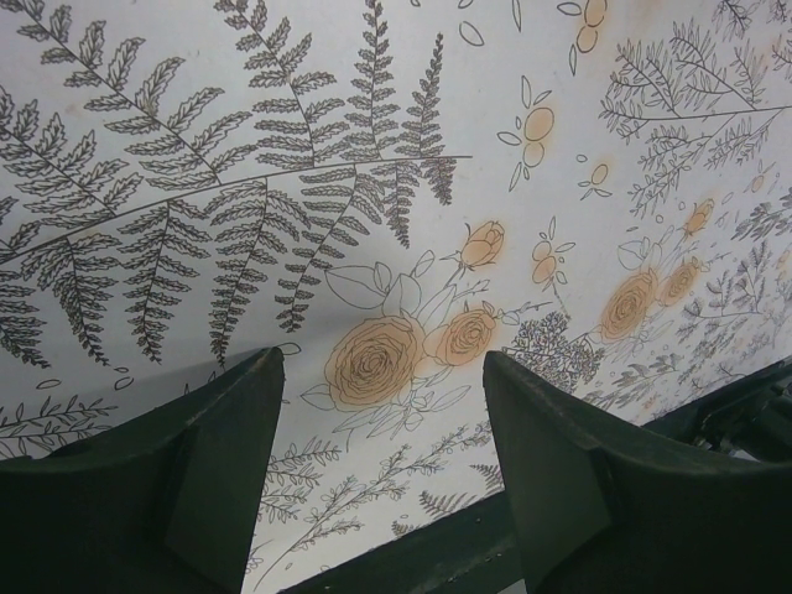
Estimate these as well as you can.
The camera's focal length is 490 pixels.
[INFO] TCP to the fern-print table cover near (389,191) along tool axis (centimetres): 4
